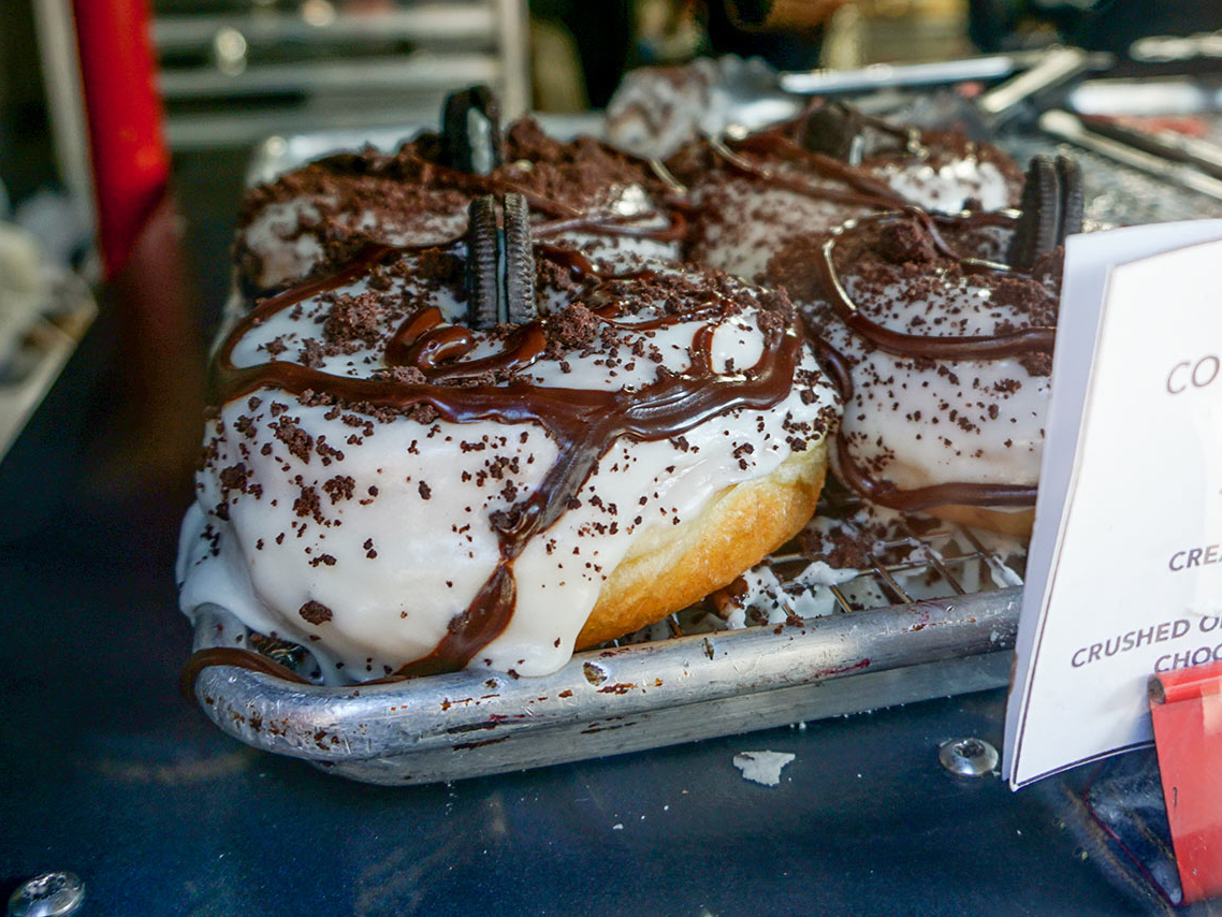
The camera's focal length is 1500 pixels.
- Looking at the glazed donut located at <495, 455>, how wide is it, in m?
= 0.109
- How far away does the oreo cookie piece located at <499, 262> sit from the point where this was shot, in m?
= 0.265
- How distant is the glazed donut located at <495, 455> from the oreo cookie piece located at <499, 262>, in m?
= 0.038
